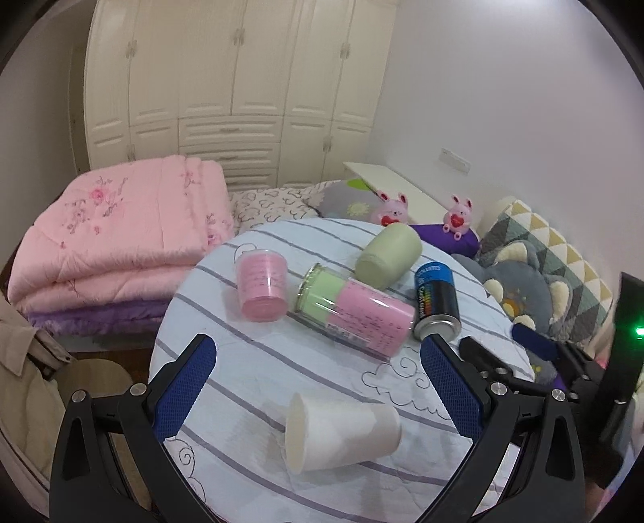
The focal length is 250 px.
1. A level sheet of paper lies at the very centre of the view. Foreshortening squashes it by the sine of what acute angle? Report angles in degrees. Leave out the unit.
38
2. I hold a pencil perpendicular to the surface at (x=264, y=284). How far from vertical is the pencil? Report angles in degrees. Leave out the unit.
15
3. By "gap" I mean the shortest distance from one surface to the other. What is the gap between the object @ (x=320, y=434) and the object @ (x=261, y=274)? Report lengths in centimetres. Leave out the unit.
11.2
